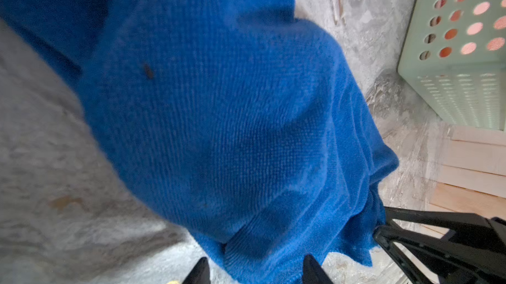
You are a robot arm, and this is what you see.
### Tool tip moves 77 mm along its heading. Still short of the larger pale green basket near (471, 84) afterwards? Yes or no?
yes

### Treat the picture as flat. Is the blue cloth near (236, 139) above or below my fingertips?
above

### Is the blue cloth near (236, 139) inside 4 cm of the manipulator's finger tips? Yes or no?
no

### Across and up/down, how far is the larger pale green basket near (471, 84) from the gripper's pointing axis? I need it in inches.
right by 8.6 in, up by 2.6 in

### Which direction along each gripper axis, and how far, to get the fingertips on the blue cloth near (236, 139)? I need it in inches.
left by 0.3 in, up by 2.3 in, forward by 0.6 in

